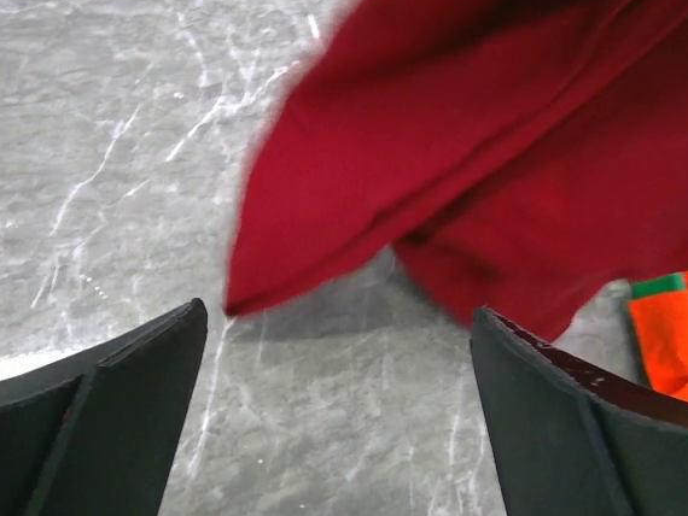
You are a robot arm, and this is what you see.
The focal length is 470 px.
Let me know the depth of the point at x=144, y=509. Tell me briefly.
The point at x=144, y=509 sits 108 millimeters from the camera.
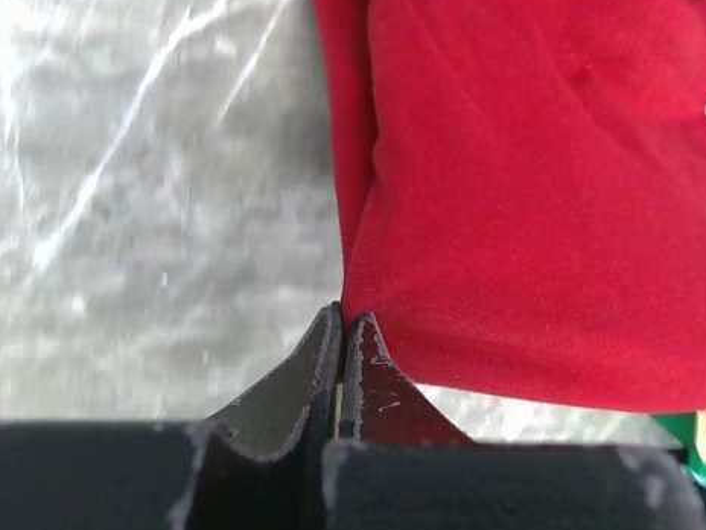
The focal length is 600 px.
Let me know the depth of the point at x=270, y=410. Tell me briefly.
The point at x=270, y=410 sits 85 millimeters from the camera.
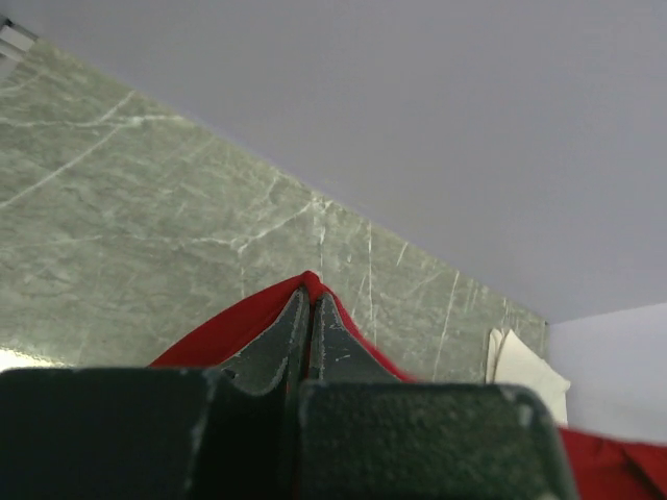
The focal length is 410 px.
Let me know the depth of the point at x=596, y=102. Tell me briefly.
The point at x=596, y=102 sits 459 millimeters from the camera.
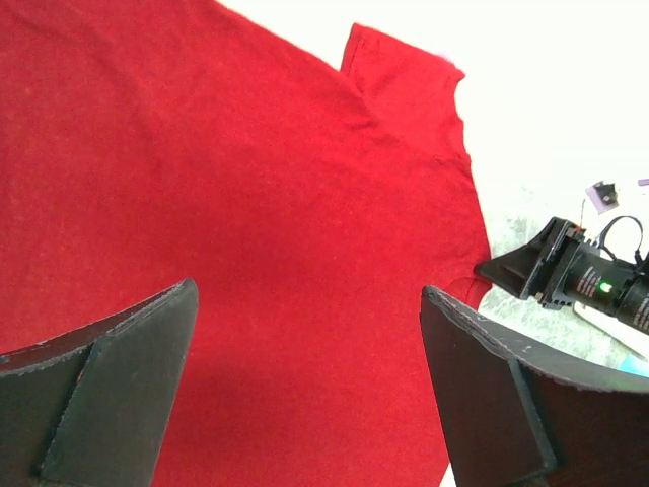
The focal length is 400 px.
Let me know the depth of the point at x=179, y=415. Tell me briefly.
The point at x=179, y=415 sits 335 millimeters from the camera.
